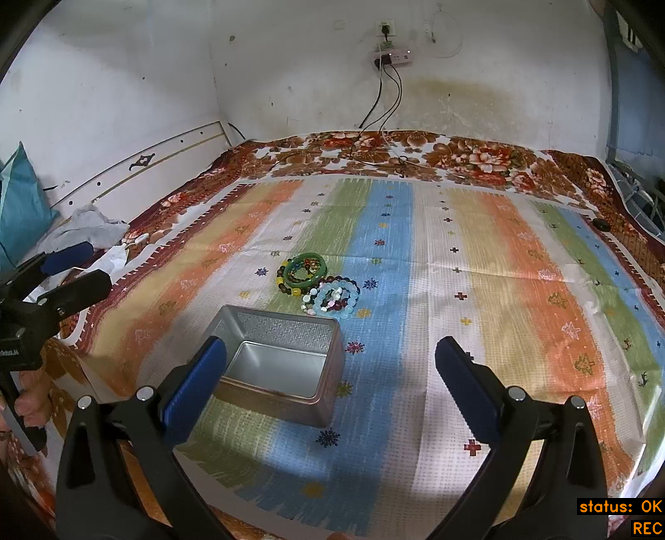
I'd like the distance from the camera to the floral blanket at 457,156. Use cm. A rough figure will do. 84 centimetres
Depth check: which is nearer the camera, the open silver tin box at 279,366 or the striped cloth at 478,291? The open silver tin box
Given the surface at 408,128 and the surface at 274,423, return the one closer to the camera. The surface at 274,423
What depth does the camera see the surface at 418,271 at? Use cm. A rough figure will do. 40 centimetres
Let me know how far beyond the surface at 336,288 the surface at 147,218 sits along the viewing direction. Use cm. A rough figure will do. 36 centimetres
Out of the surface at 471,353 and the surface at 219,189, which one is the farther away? The surface at 219,189
